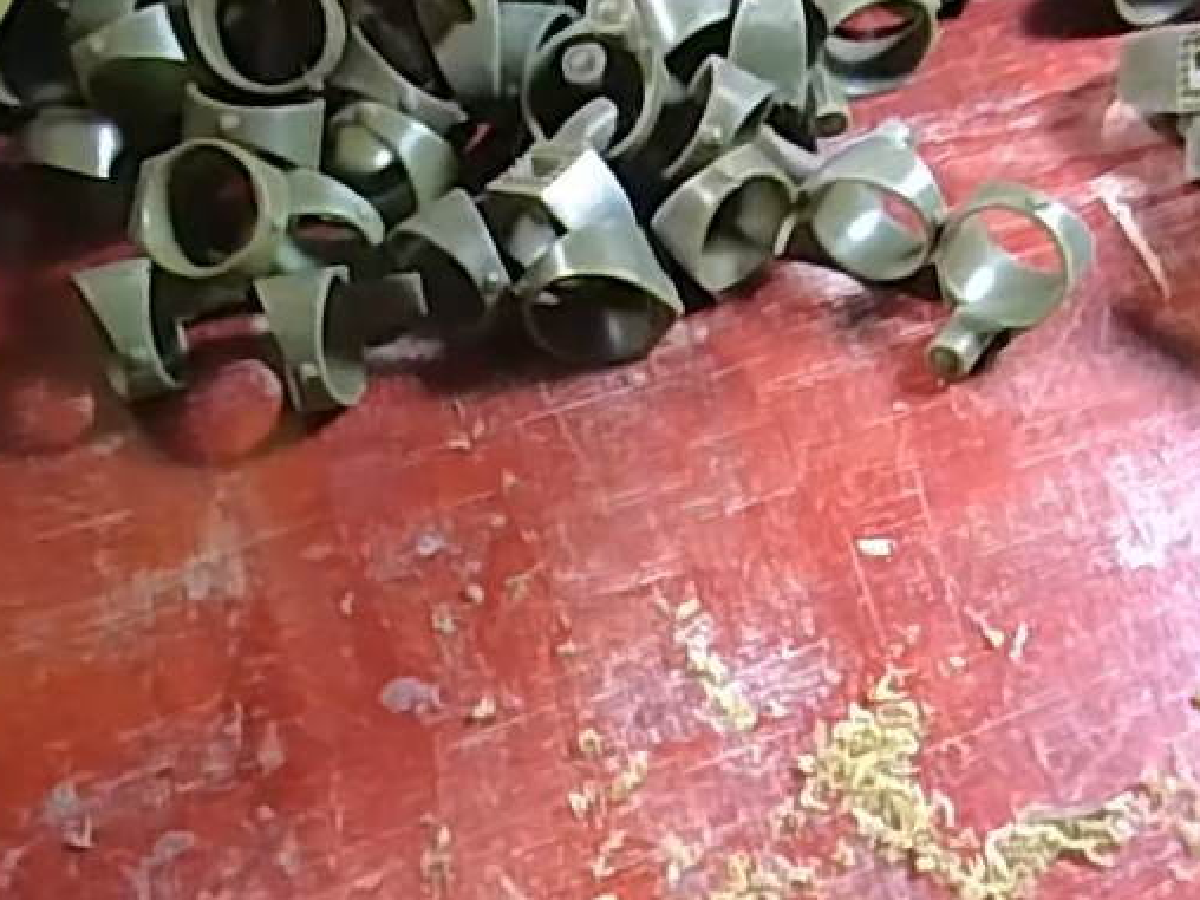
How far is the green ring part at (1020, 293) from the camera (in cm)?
23.2
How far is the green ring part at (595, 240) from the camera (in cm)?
23.9
